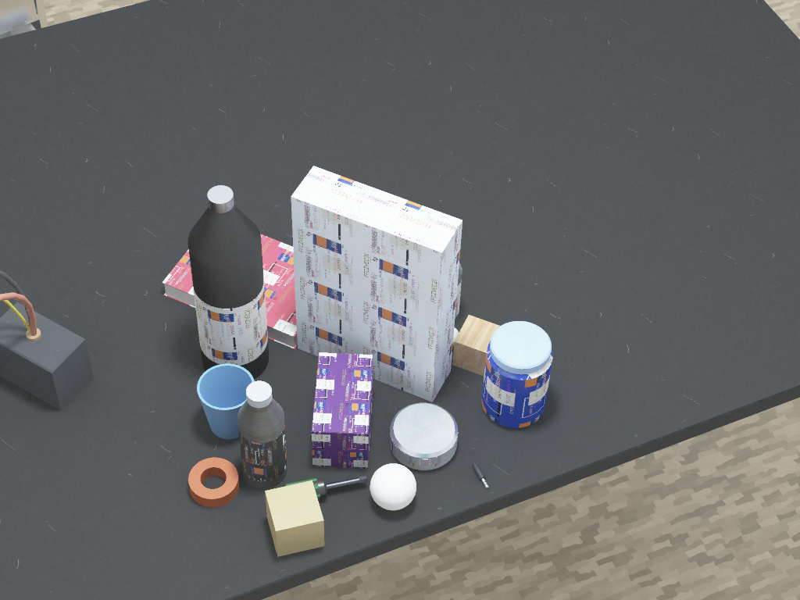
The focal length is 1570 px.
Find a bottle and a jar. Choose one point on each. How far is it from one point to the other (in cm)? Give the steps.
Bottle: pixel (262, 437), depth ≈ 186.0 cm
Jar: pixel (516, 374), depth ≈ 192.5 cm
Difference across the image ≈ 31.5 cm
Depth difference = 192.5 - 186.0 = 6.5 cm
Total distance = sqrt(difference across the image^2 + depth difference^2) = sqrt(31.5^2 + 6.5^2) = 32.2 cm
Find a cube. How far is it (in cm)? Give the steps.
Location: (473, 344)
Opposite edges: (465, 369), (482, 319)
Size in pixels = sqrt((482 - 465)^2 + (369 - 319)^2) = 53 px
Actual size ≈ 6.9 cm
Depth = focal length * actual size / size in pixels = 1570 * 6.9 / 53 = 204.4 cm
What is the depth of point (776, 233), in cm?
224.0
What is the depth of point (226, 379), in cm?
198.3
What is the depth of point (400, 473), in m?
1.895
